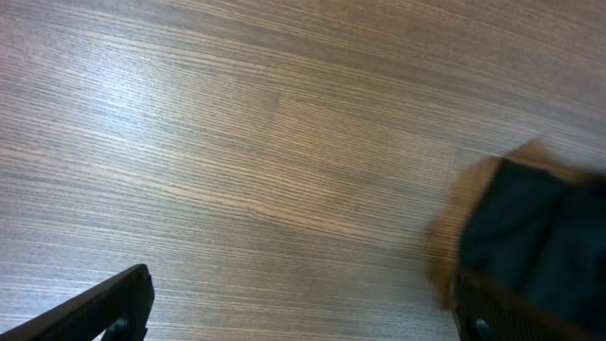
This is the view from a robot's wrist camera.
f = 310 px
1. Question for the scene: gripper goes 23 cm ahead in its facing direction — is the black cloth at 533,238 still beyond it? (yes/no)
no
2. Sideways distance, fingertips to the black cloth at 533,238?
8.6 in right
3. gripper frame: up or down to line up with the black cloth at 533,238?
down
